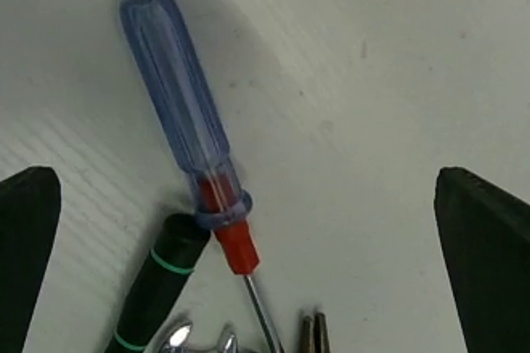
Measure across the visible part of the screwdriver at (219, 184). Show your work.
Physical size ≈ 1.6 cm
Opposite edges: (193, 195), (236, 178)
Apparent size = √((236 − 193)² + (195 − 178)²) = 46 px
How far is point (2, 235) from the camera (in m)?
0.119
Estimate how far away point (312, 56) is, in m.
0.228
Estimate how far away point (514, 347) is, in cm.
10.3
